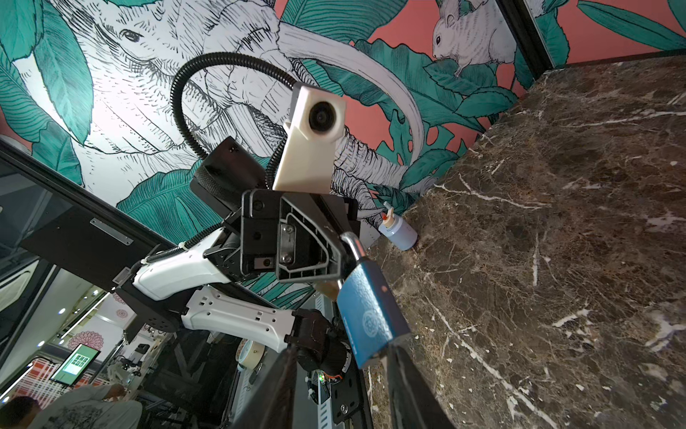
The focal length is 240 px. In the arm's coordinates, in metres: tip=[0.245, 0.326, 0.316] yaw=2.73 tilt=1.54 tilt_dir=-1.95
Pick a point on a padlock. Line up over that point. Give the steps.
Padlock: pixel (375, 322)
Going straight down, the gripper lands: below the image
Offset right in the image ≈ 0.015 m
Offset up in the image ≈ 0.014 m
Image right, in the arm's axes = (cos(yaw), sin(yaw)) = (cos(2.73), sin(2.73)) = (-0.916, 0.400)
Image up, in the arm's axes = (-sin(yaw), cos(yaw)) = (-0.400, -0.916)
Move = offset right * image right + offset up * image up = 0.015 * (-0.916, 0.400) + 0.014 * (-0.400, -0.916) = (-0.019, -0.007) m
Goal = tip + move = (0.245, 0.326) + (-0.019, -0.007) = (0.226, 0.319) m
Length of the move = sqrt((-0.019)^2 + (-0.007)^2) = 0.02025 m
Lined up before the move (within 0.02 m)? 0.02025 >= 0.02, so no
